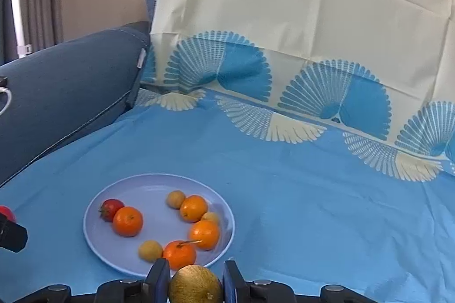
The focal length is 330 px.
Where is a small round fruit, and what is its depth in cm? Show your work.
Position in the image: (128, 218)
Edges: (112, 221), (142, 221)
Size in the image = 142 - 112 = 30 px
Real size: about 3.9 cm
Depth = focal length * real size / size in the image = 330 * 3.9 / 30 = 42.9 cm
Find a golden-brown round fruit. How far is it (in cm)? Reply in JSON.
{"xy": [196, 297], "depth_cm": 12.3}
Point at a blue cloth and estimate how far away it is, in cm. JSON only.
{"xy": [317, 216], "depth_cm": 47.8}
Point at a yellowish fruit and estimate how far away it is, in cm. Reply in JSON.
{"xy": [174, 198], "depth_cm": 46.1}
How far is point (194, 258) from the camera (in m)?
0.375
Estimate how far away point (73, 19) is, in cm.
100.6
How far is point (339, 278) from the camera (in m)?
0.382
